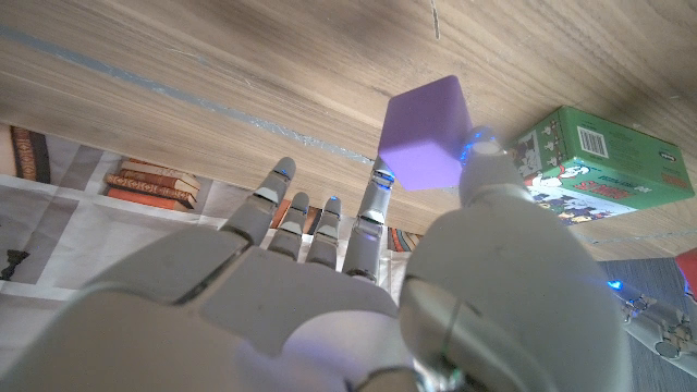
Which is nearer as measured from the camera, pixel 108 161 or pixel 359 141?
pixel 359 141

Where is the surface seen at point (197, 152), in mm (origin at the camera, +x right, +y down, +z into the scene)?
(-253, -78, 398)

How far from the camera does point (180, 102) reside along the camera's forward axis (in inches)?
11.43

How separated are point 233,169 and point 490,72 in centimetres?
40.8

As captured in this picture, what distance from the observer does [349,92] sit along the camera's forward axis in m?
0.243

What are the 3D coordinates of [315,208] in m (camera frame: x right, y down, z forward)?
(-0.090, 0.009, 0.585)

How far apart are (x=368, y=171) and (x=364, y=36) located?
21.0 cm

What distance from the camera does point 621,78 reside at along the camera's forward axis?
19.7 cm

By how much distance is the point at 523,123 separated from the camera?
252 millimetres

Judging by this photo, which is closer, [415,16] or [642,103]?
[415,16]

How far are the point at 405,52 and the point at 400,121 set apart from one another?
0.098m

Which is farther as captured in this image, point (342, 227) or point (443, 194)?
point (342, 227)

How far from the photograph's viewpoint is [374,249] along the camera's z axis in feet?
0.429

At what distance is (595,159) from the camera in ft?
0.702

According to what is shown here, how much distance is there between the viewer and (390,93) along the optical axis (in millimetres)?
238

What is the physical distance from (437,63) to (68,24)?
32.1 cm

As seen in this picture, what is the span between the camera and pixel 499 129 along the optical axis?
264 mm
